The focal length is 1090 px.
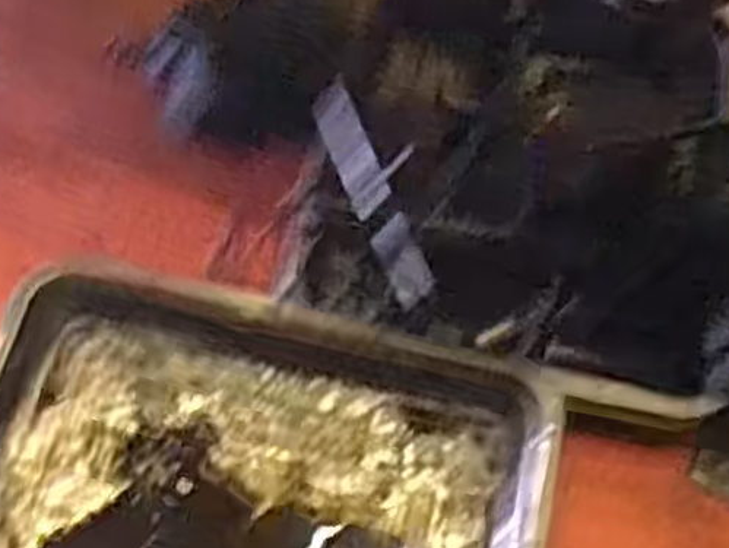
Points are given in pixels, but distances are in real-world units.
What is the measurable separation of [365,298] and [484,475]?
13.5 centimetres

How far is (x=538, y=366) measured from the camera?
705mm

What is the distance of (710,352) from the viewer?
2.321ft

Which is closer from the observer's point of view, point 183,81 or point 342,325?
point 342,325

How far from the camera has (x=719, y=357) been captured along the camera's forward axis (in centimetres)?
70.8

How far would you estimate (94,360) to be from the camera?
2.283 feet

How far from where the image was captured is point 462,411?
69.8 cm

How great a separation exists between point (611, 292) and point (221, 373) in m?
0.258

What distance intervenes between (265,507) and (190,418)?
87 mm

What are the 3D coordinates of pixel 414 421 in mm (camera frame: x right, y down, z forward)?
(31, 94, 692)

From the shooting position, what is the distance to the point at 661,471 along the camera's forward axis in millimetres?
686

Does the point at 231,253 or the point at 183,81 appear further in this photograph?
the point at 183,81

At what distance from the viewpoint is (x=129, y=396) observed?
691 mm

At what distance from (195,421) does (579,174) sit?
297 millimetres

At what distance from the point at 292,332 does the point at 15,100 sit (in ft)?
1.050

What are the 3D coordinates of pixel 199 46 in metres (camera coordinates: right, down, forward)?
(-0.123, -0.167, 0.824)

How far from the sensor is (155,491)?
66.9cm

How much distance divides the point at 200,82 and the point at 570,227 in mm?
292

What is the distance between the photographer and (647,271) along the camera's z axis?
28.39 inches

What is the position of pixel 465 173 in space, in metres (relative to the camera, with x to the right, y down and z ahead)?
(0.065, -0.064, 0.729)
